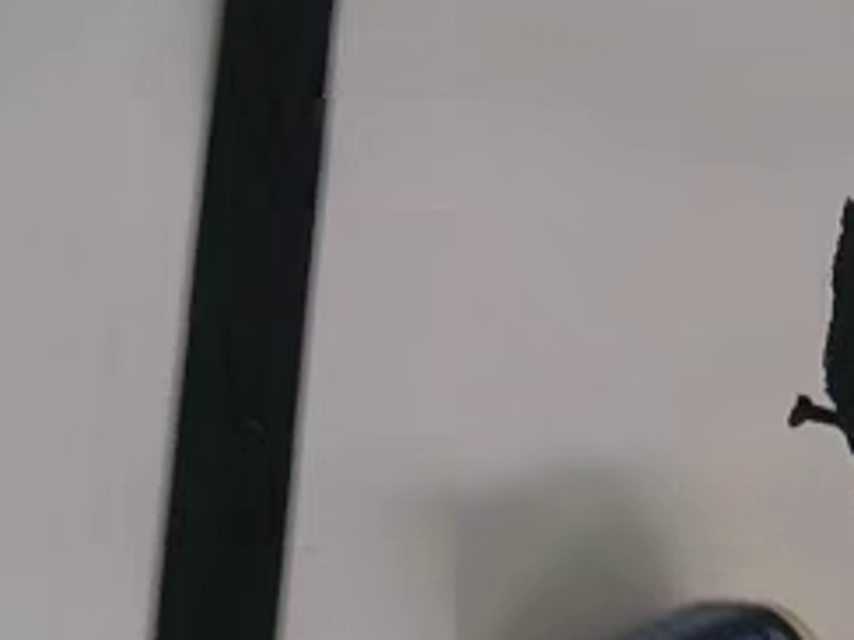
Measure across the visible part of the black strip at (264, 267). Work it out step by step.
Physical size ~ 2.3 cm
Edges: (194, 261), (309, 272)
Size in the image = sqrt((309 - 194)**2 + (272 - 261)**2) = 116 px
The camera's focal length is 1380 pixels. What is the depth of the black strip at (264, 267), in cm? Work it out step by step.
Depth = focal length * physical size / size in the image = 1380 * 2.3 / 116 = 27.4 cm
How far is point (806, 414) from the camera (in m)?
0.302
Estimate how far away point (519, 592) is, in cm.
28.5
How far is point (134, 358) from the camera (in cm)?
27.3
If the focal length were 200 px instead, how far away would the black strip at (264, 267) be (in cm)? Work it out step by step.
Depth = focal length * physical size / size in the image = 200 * 2.3 / 116 = 4.0 cm
